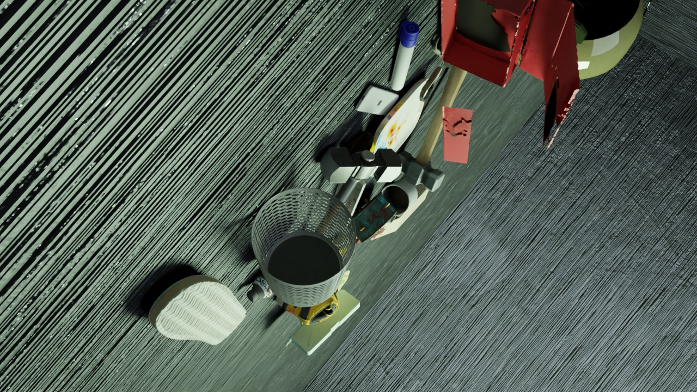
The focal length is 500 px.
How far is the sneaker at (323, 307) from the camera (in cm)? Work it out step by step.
Edge pixels: (282, 306), (348, 273)
Real size across the view ≈ 17.7 cm
Size in the image = √((348 − 282)² + (306 − 273)²) = 74 px
Distance = focal length × real size ÷ size in the image = 500 × 17.7 ÷ 74 = 119.6 cm
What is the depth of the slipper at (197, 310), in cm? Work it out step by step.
Edge pixels: (149, 311), (246, 311)
Real size across the view ≈ 14.8 cm
Size in the image = 246 − 149 = 97 px
Distance = focal length × real size ÷ size in the image = 500 × 14.8 ÷ 97 = 76.3 cm
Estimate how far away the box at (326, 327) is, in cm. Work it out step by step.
Edge pixels: (298, 347), (351, 295)
Real size across the view ≈ 19.4 cm
Size in the image = √((351 − 298)² + (347 − 295)²) = 74 px
Distance = focal length × real size ÷ size in the image = 500 × 19.4 ÷ 74 = 131.1 cm
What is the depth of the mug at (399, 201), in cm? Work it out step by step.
Edge pixels: (391, 183), (409, 213)
Real size across the view ≈ 9.3 cm
Size in the image = √((409 − 391)² + (213 − 183)²) = 35 px
Distance = focal length × real size ÷ size in the image = 500 × 9.3 ÷ 35 = 132.9 cm
